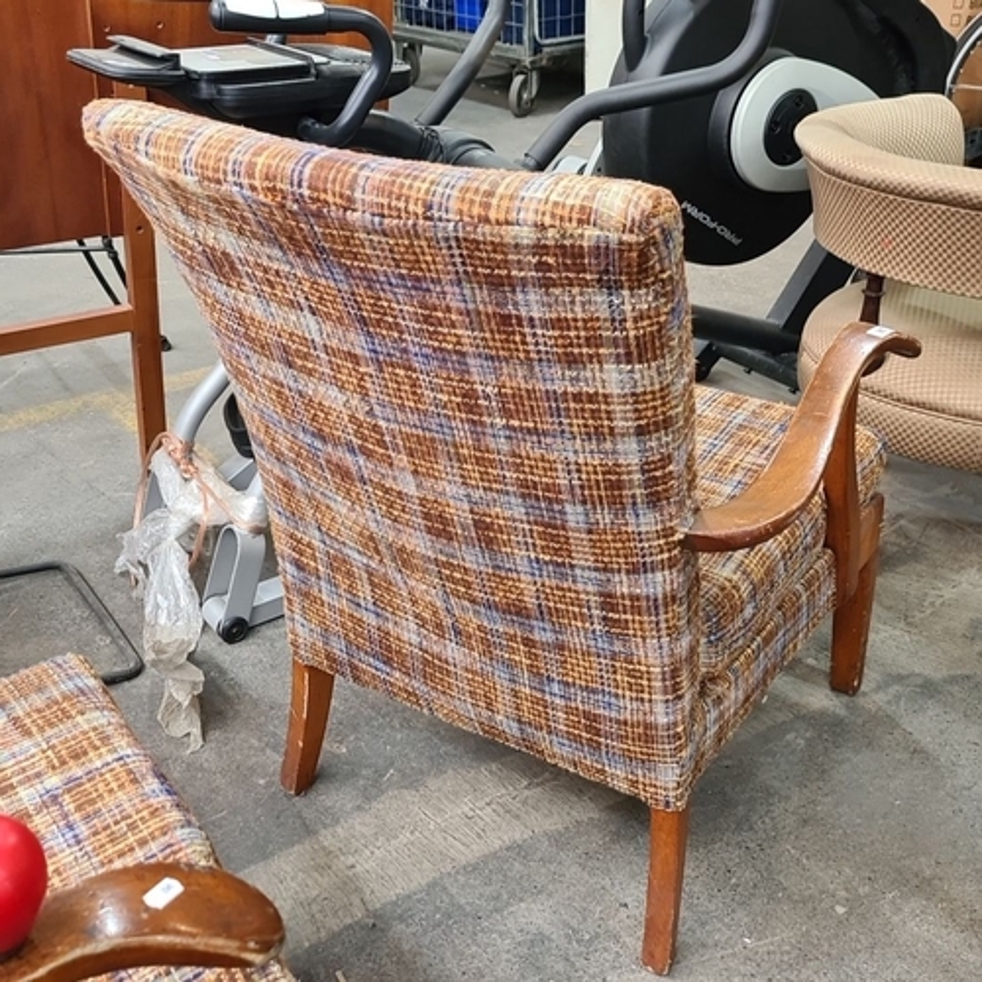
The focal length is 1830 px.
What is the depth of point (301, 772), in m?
2.61
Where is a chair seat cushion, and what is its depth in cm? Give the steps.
Pixel: (772, 560)
Edge pixels: (723, 670), (764, 401)
Size in the image = √((764 − 723)² + (670 − 401)²) = 272 px
Real size ≈ 36.0 cm
Depth = focal length × real size ÷ size in the image = 1830 × 36.0 ÷ 272 = 242.2 cm
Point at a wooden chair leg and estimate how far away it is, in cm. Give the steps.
Pixel: (857, 611)
Edge pixels: (841, 692), (878, 495)
Size in the image = √((878 − 841)² + (692 − 495)²) = 200 px
Real size ≈ 30.1 cm
Depth = focal length × real size ÷ size in the image = 1830 × 30.1 ÷ 200 = 275.4 cm
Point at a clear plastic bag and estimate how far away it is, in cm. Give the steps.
Pixel: (171, 574)
Edge pixels: (167, 731), (187, 448)
Size in the image = √((187 − 167)² + (731 − 448)²) = 284 px
Real size ≈ 44.8 cm
Depth = focal length × real size ÷ size in the image = 1830 × 44.8 ÷ 284 = 288.7 cm
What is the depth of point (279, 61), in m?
2.63
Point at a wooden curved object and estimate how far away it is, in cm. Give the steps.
Pixel: (804, 446)
Edge pixels: (725, 550), (892, 330)
Size in the image = √((892 − 725)² + (550 − 330)²) = 276 px
Real size ≈ 32.9 cm
Depth = focal length × real size ÷ size in the image = 1830 × 32.9 ÷ 276 = 218.1 cm
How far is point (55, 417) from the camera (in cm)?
380.6
